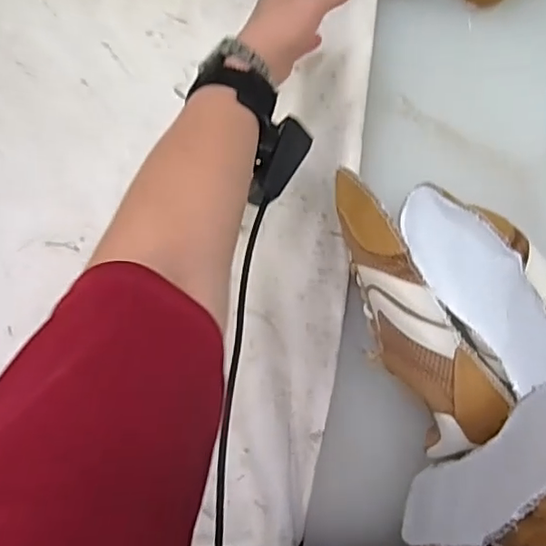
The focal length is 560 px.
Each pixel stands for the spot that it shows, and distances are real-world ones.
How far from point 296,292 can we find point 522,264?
0.197m

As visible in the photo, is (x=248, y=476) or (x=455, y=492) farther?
(x=248, y=476)

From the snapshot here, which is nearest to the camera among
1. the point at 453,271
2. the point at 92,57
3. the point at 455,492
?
the point at 455,492

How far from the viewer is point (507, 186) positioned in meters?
0.490

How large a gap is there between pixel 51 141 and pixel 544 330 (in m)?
0.470

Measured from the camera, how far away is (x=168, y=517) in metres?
0.214

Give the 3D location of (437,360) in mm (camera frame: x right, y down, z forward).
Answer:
(118, 62, 386)

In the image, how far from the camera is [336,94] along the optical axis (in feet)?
1.694

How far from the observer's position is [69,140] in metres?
0.559

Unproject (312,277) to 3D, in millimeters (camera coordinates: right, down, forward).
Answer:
(37, 4, 499)

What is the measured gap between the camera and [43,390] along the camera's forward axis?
21.1 cm

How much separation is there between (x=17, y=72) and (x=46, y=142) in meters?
0.079

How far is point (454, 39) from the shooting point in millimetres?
506

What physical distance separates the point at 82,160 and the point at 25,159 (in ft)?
0.171

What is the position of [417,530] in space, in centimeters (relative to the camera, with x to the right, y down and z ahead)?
(11.2, 19.6, 42.7)

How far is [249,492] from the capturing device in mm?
476

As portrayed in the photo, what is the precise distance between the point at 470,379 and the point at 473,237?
4.53 inches

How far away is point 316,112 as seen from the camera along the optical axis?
516mm

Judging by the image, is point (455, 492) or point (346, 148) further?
point (346, 148)

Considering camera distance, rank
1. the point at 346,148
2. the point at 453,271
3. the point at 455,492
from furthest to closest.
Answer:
the point at 346,148 → the point at 453,271 → the point at 455,492

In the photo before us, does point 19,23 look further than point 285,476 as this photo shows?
Yes

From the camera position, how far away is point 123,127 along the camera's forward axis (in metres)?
0.552

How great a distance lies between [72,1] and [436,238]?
42.5 centimetres
